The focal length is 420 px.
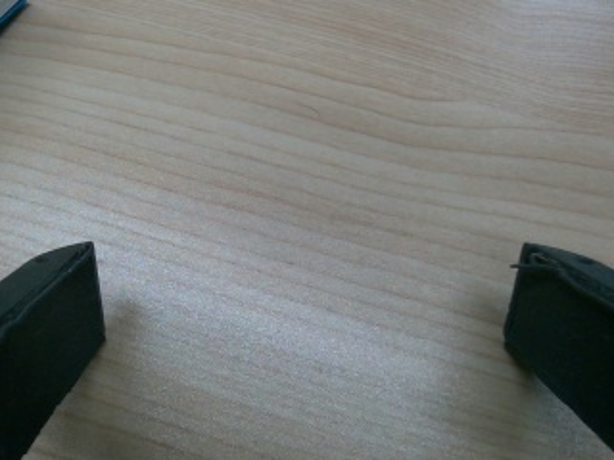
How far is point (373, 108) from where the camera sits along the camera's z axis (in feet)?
0.421

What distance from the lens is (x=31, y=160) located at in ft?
0.362

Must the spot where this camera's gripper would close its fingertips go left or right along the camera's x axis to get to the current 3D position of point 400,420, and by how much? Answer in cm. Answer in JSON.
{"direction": "right", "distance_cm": 2.2}

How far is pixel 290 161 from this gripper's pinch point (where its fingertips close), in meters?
0.026

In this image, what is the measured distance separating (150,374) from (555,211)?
0.110m

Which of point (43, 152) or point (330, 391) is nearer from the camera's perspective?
point (330, 391)

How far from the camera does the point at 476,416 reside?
9.2cm

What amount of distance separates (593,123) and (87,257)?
143mm

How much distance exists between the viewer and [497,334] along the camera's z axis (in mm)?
100

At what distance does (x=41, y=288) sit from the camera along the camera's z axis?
0.062 m

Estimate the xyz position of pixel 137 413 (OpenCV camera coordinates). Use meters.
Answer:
(-0.036, 0.039, 0.085)

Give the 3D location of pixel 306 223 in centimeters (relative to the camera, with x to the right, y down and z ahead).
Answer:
(-0.1, -0.2, 10.9)

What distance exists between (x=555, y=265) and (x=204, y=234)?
0.246ft

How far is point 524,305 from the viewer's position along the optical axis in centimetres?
8.2

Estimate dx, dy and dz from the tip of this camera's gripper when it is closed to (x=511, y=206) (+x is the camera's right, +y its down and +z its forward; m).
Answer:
(0.056, -0.013, 0.004)

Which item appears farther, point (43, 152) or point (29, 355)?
point (43, 152)

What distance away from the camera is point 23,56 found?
0.418 feet

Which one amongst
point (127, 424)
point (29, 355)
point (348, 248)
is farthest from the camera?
point (348, 248)

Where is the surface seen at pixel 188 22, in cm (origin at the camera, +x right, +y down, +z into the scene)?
(-4.1, -7.2, 14.0)

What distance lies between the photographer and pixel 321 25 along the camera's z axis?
14.3 centimetres

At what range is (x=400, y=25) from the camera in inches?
5.74

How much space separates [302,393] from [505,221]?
0.226 ft

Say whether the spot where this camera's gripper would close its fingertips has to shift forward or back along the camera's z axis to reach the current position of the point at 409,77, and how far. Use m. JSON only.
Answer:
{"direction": "forward", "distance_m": 0.022}

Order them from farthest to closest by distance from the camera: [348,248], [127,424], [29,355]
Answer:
[348,248]
[127,424]
[29,355]

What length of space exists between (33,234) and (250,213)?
5.6 centimetres

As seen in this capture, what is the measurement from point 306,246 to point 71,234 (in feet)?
0.198
